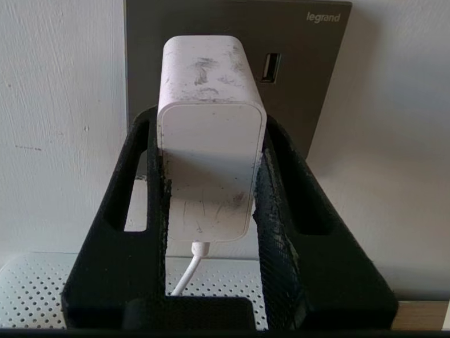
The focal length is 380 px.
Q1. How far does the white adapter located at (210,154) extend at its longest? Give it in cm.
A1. close to 7.1 centimeters

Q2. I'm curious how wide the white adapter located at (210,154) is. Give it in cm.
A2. Roughly 3.0 centimeters.

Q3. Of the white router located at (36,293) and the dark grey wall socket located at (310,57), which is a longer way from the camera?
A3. Looks like the white router.

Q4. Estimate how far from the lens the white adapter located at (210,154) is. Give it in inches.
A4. Roughly 4.3 inches from the viewpoint.

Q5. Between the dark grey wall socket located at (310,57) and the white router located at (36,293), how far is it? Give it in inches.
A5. Roughly 7.4 inches in a straight line.

